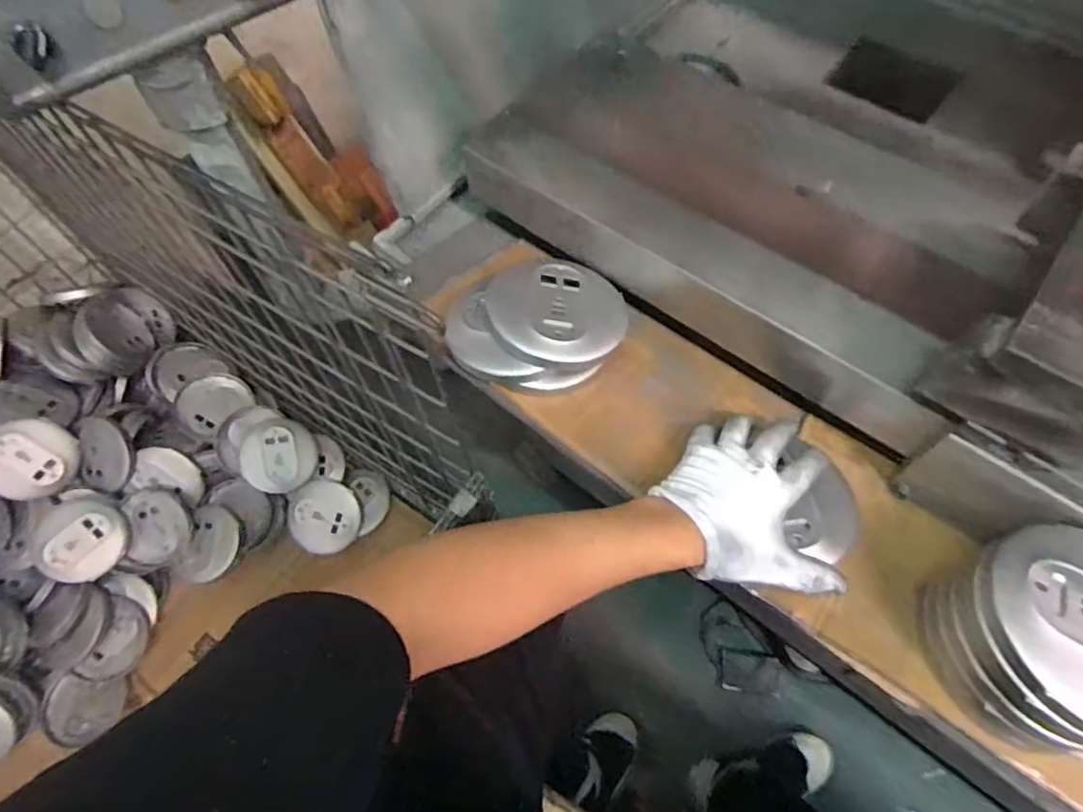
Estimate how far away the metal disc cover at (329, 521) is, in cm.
113.1
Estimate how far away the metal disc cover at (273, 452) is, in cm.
114.2
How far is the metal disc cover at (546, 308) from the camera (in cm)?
58.6
